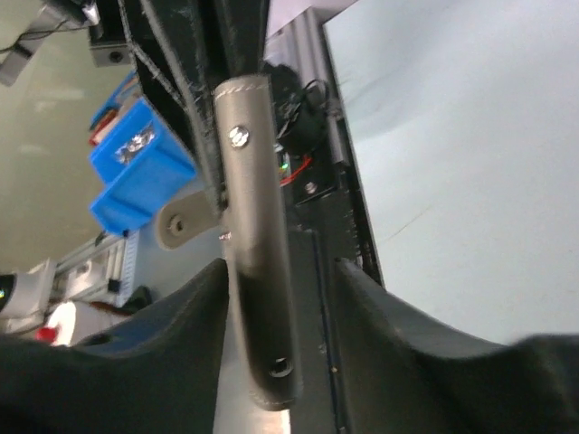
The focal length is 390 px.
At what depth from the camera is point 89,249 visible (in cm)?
86.3

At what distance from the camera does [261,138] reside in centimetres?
10.7

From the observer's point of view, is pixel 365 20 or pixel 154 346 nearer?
pixel 154 346

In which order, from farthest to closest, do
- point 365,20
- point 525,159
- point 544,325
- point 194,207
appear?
point 365,20 > point 525,159 > point 544,325 > point 194,207

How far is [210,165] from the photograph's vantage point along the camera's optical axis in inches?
5.28

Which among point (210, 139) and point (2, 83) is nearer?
point (210, 139)

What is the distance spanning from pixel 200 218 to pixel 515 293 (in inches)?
12.13

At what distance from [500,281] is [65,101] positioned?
1.37m

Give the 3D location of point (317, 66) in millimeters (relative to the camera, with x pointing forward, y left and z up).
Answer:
(647, -45, 250)

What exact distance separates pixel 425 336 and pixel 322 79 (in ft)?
1.99

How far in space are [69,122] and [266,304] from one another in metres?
1.46

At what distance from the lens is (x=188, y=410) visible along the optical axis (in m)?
0.09

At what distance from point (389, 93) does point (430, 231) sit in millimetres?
216

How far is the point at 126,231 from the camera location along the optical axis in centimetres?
80.0

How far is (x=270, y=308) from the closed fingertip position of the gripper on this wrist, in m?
0.04

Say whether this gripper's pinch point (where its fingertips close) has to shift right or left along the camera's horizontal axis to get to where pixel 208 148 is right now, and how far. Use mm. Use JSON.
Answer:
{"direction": "left", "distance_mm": 24}

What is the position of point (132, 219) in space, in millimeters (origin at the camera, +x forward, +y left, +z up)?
(762, 311, -5)

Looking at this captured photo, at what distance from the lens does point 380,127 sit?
20.47 inches

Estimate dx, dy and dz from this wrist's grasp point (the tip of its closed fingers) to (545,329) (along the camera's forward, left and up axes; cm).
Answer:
(17.8, -21.8, -7.7)

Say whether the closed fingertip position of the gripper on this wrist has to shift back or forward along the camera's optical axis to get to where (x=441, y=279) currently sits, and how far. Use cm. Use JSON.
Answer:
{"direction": "forward", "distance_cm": 24.6}

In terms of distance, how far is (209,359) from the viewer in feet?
0.39

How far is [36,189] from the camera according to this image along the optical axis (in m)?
1.44

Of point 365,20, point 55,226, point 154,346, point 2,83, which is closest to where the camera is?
point 154,346

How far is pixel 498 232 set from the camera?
1.242ft

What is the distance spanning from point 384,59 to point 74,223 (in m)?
1.51

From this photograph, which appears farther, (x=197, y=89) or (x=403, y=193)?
(x=403, y=193)

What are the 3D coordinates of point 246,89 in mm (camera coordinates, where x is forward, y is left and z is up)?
(104, 12, 34)
